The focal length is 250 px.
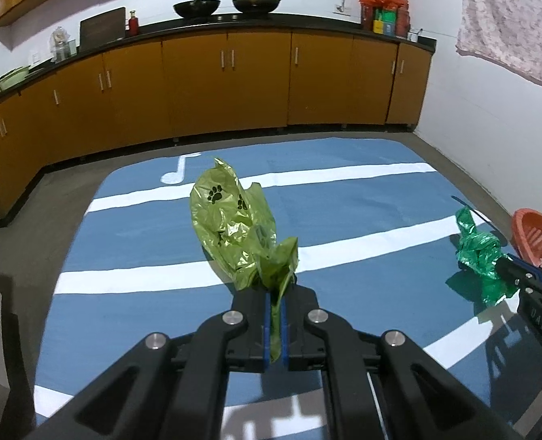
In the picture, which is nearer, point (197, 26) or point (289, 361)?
point (289, 361)

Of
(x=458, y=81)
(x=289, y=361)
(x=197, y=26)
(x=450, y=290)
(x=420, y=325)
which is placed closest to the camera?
(x=289, y=361)

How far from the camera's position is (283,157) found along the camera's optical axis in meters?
0.372

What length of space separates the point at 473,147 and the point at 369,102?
33.19 inches

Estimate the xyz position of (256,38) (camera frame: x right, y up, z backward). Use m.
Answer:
(-0.086, 1.045, -1.154)

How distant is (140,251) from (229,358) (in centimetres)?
21.0

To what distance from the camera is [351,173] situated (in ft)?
1.121

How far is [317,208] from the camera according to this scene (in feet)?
0.928

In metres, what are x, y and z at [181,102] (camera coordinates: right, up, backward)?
(-0.546, 0.712, -1.323)

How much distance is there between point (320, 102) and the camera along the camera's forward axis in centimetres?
152.2

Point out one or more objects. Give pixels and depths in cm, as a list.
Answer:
- blue striped cloth (146, 235): 24.9 cm
- dark green bag (480, 255): 16.8 cm

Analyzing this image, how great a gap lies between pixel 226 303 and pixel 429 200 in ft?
0.957

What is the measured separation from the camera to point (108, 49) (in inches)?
37.59

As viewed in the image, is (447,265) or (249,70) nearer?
(447,265)

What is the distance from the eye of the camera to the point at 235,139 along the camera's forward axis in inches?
62.02

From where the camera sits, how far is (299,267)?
0.221 metres

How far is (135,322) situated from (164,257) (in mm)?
73

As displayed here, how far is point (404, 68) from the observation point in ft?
4.563
